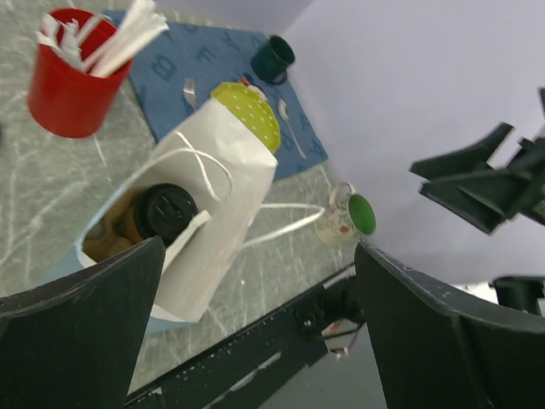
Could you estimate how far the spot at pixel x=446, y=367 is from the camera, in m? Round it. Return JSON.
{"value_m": 0.07}
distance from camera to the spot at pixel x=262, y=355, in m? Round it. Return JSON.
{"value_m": 0.60}
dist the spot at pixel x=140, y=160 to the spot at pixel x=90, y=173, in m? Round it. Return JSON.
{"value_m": 0.09}
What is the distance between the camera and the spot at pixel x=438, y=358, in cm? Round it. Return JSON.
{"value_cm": 7}
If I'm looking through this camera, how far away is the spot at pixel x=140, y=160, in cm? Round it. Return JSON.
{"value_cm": 58}
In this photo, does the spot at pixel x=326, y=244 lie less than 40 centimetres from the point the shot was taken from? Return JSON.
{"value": false}
